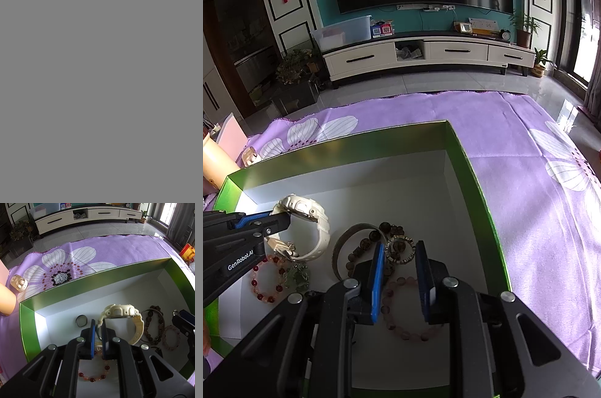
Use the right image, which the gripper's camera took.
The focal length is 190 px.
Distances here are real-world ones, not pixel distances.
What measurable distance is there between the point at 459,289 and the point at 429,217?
4.62 inches

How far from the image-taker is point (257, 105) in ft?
5.93

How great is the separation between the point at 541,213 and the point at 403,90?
4.495ft

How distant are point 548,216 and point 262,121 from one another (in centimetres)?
221.9

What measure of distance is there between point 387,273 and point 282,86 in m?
1.94

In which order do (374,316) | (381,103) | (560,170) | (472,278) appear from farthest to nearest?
(381,103) > (560,170) > (472,278) > (374,316)

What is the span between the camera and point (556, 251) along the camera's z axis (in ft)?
0.47

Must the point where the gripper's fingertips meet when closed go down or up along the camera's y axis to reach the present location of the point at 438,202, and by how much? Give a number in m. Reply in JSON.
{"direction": "up", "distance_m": 0.033}

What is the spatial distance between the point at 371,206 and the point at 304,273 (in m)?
0.10

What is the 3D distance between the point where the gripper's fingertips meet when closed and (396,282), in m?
0.04

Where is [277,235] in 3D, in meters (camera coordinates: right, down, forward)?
(-0.124, 0.036, 0.154)

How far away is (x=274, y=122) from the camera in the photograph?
0.33 meters

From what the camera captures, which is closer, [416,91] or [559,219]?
[559,219]

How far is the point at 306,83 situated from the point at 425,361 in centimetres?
168.7

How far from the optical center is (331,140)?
0.518 feet

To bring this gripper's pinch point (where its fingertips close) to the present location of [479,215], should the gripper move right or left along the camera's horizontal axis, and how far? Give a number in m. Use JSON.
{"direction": "right", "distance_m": 0.050}

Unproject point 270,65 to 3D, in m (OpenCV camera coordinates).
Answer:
(-2.300, -2.340, 2.036)

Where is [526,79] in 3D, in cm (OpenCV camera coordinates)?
(133.8, -128.4, 137.6)

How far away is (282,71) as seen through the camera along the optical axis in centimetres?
116.4

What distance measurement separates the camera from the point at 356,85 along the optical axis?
1.42 m

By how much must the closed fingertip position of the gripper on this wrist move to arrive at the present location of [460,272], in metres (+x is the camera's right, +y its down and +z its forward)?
(0.051, 0.027, 0.022)

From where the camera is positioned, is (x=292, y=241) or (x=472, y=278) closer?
(x=472, y=278)

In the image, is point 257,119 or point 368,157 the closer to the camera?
point 368,157

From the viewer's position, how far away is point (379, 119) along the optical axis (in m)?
0.29

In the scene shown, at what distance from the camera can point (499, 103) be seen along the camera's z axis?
0.30 metres

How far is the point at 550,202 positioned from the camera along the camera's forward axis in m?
0.18

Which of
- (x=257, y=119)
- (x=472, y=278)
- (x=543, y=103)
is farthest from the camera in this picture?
(x=257, y=119)
